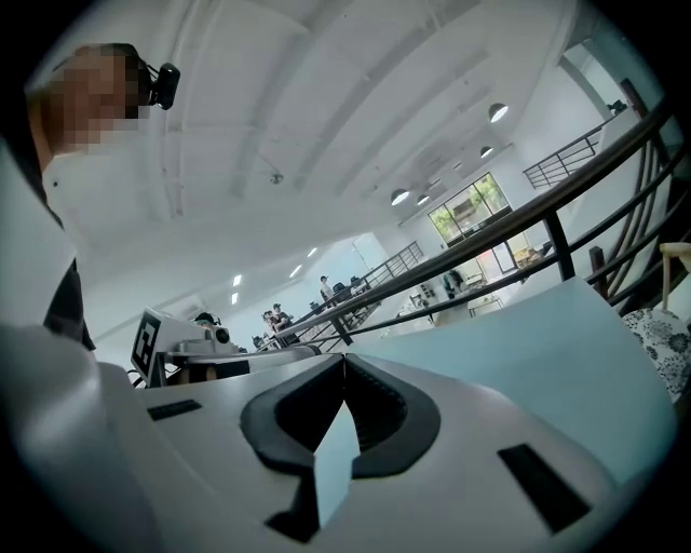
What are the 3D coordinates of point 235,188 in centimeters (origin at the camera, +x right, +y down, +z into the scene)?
(-206.6, -168.5, 256.9)

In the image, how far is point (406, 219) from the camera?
6880 mm

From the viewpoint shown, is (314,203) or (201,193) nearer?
(201,193)

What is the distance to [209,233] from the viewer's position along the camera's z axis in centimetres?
232.1

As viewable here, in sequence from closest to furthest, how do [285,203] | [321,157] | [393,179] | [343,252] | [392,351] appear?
[392,351] → [321,157] → [285,203] → [393,179] → [343,252]

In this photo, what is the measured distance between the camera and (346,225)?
4852mm

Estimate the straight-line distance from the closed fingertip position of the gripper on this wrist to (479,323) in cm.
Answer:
68.3

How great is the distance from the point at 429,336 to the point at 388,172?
17.691ft

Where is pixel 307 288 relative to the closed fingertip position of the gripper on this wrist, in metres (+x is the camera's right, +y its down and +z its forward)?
(-1.415, 0.455, 6.157)

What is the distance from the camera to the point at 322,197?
4.449 meters

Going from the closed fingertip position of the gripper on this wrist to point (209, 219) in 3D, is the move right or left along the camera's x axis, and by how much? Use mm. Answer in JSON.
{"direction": "left", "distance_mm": 2400}

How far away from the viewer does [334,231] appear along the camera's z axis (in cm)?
446.4

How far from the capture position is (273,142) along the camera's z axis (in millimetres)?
2231

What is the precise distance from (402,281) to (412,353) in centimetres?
36.5

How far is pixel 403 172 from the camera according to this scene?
4818 mm

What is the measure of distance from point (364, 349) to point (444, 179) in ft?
23.270

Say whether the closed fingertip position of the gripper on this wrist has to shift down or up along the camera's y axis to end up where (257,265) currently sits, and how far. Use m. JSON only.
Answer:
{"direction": "up", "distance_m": 0.256}

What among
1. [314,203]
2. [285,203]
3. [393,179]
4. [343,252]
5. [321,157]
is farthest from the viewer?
[343,252]

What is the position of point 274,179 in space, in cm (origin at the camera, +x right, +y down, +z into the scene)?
(-101.3, -142.1, 209.1)

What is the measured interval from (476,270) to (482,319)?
324.50 inches

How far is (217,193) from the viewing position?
238.4cm

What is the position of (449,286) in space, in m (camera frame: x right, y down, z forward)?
(5.217, 0.530, 7.142)

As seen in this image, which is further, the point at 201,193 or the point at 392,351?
the point at 201,193

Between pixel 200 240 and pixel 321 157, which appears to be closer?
pixel 200 240

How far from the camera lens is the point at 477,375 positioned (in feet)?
1.078

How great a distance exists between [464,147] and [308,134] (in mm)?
5660

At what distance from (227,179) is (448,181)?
7.095 metres
